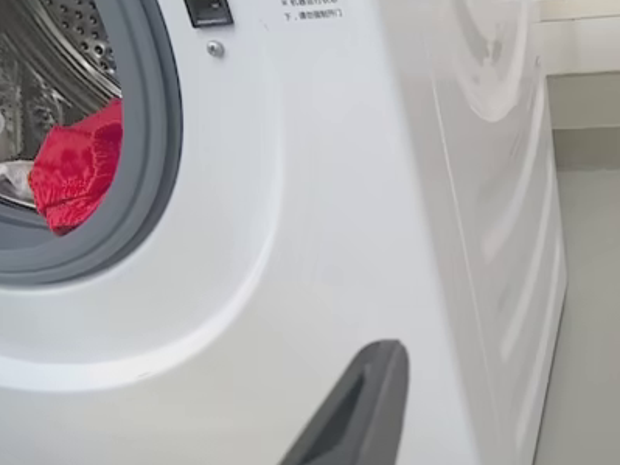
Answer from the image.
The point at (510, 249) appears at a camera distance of 24in.
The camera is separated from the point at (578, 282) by 36in.
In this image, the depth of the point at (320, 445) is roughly 4in.
